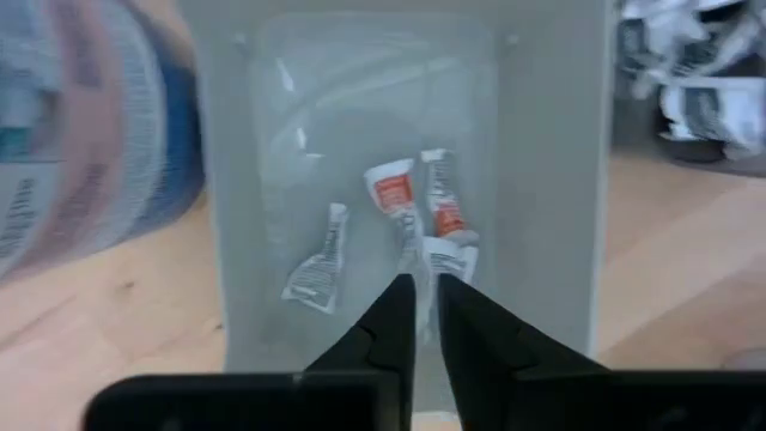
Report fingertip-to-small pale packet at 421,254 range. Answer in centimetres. 9.0 cm
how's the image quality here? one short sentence It's fairly soft and blurry, especially toward the left and right edges.
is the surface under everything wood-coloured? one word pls Yes
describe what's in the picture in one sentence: A black two-fingered gripper is over a pale grey bin holding a few small white twisted packets, some with orange-red markings, with a blurry rounded item with a printed label on the left and a dark container of black-and-white wrapped items at the upper right.
